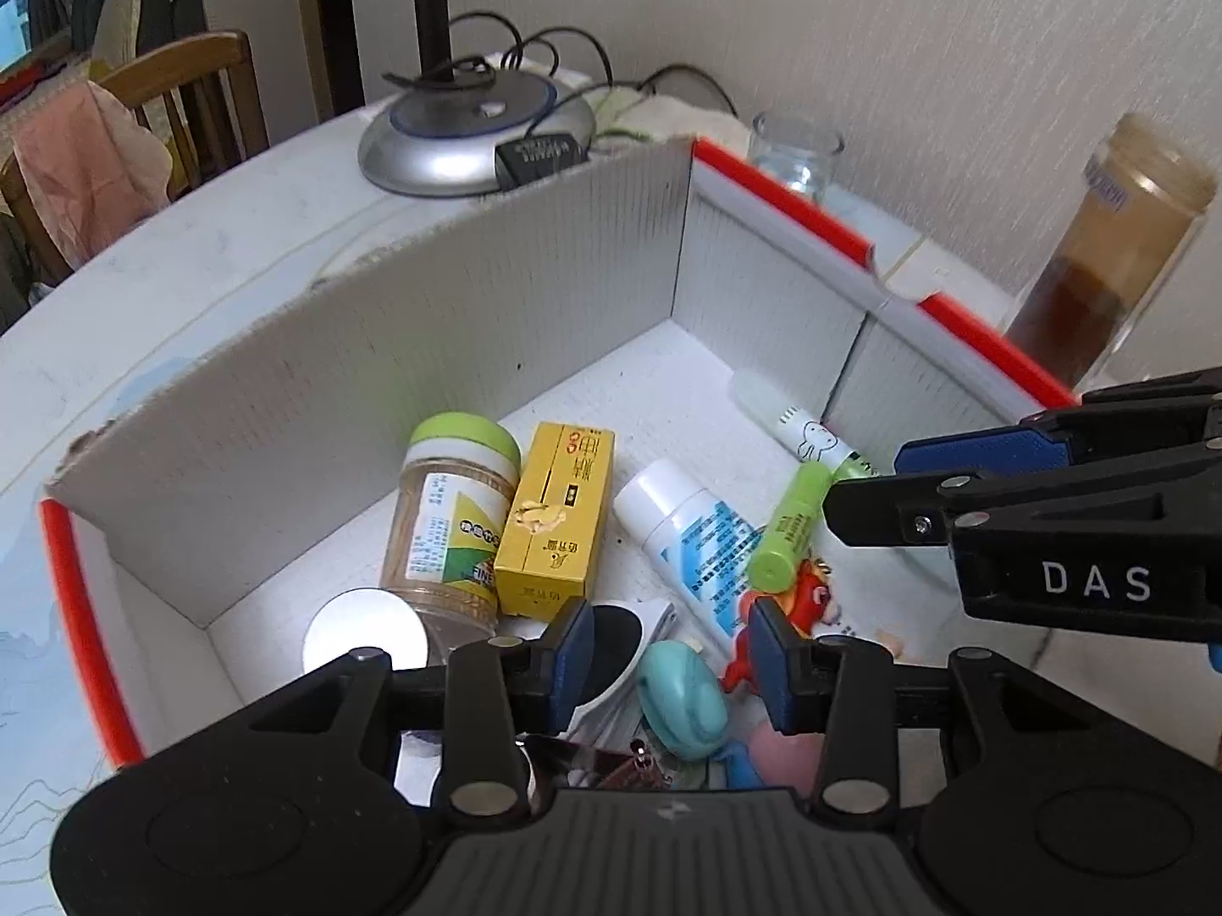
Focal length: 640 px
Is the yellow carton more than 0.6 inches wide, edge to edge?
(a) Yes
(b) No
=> a
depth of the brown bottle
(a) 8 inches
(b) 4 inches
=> a
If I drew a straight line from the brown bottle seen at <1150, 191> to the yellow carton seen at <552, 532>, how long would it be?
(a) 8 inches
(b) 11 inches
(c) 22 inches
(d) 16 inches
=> b
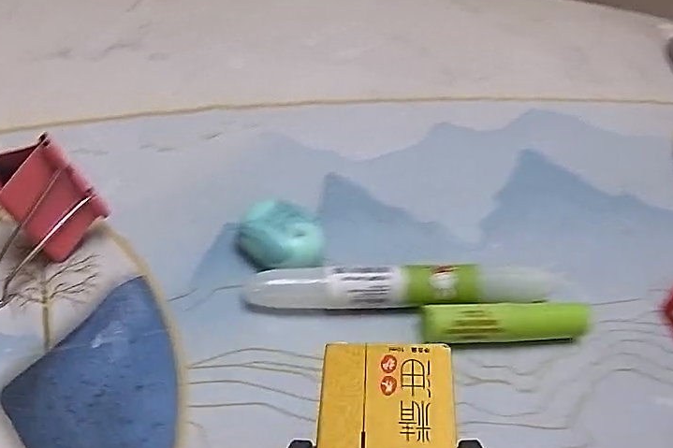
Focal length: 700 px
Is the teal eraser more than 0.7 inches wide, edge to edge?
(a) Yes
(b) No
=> a
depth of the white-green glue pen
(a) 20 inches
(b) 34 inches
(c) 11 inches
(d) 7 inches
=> c
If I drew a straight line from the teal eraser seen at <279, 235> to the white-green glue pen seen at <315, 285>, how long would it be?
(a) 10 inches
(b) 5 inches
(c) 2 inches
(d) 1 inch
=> d
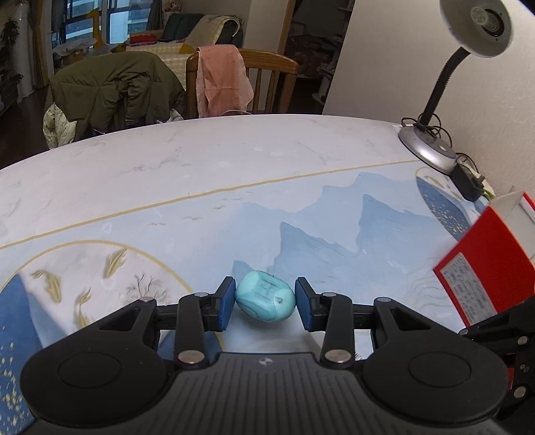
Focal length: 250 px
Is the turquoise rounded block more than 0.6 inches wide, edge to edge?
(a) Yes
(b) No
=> a
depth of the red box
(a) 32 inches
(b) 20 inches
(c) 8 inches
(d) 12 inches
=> c
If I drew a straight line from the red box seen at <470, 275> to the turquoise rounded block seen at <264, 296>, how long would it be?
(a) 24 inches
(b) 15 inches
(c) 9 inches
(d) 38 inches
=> c
